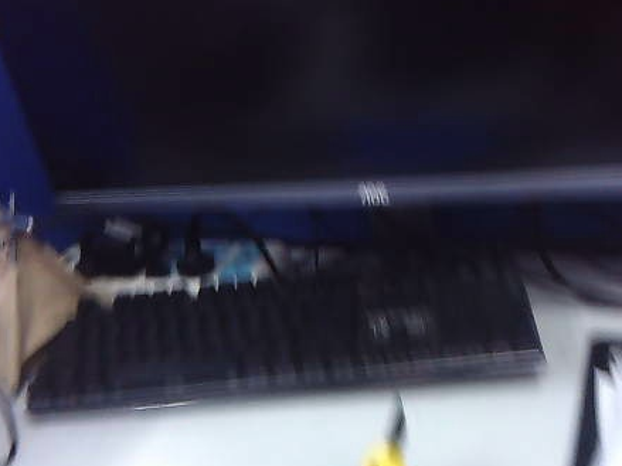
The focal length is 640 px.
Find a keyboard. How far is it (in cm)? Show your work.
Position in the image: (393, 320)
Opposite edges: (46, 348), (529, 308)
Size in pixels = √((529 − 46)² + (348 − 308)²) = 485 px
Physical size ≈ 41.8 cm
Distance from the camera = focal length × physical size / size in pixels = 640 × 41.8 / 485 = 55.2 cm
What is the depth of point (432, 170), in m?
0.500
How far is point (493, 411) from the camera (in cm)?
48.6
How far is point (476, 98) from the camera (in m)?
0.460
